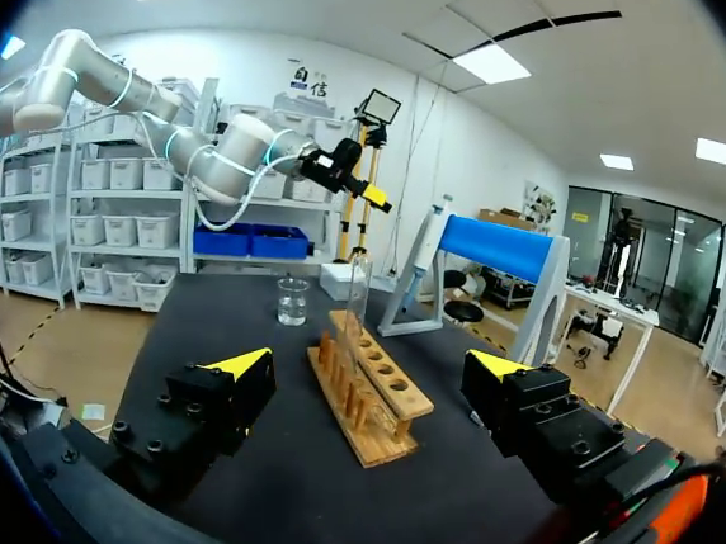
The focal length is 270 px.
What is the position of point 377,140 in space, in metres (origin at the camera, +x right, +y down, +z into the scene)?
(0.114, -1.078, 2.004)

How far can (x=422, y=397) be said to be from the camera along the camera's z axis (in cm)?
25.0

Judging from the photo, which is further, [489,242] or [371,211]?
[371,211]

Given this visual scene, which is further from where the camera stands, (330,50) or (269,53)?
(330,50)

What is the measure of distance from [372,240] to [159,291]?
6.795ft

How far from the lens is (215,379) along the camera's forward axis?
6.4 cm

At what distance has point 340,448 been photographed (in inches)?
10.28

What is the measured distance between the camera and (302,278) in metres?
0.845

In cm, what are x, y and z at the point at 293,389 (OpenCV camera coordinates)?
(-10.0, 17.0, 35.0)

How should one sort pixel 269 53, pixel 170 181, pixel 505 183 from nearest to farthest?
pixel 170 181, pixel 269 53, pixel 505 183

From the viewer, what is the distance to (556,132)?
9.126 ft

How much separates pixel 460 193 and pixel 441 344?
3015 millimetres

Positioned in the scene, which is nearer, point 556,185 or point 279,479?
point 279,479

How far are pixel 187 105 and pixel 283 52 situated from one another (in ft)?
3.594

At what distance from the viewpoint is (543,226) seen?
4171 millimetres

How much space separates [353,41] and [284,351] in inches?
109.73

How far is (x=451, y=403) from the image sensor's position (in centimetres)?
35.5

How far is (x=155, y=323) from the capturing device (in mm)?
408

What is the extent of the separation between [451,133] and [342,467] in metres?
3.397

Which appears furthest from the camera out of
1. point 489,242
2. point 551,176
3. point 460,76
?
point 551,176

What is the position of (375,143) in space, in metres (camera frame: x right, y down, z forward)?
(0.096, -1.070, 2.059)

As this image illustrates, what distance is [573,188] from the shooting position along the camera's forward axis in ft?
14.438

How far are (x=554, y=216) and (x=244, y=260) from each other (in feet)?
17.991
